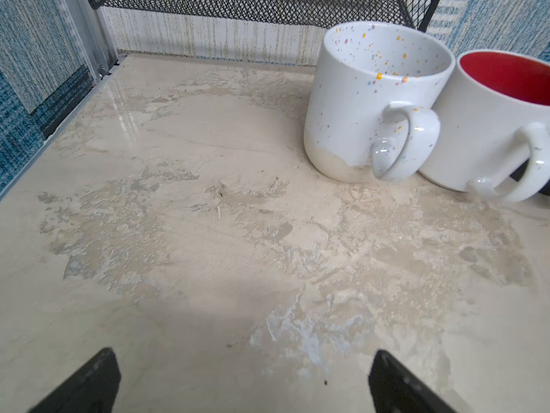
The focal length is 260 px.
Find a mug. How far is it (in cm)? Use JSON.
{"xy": [381, 52], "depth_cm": 21.6}
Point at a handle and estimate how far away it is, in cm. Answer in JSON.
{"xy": [543, 147], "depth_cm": 16.3}
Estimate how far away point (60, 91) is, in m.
0.35
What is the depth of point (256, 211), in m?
0.21
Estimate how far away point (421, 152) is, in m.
0.15
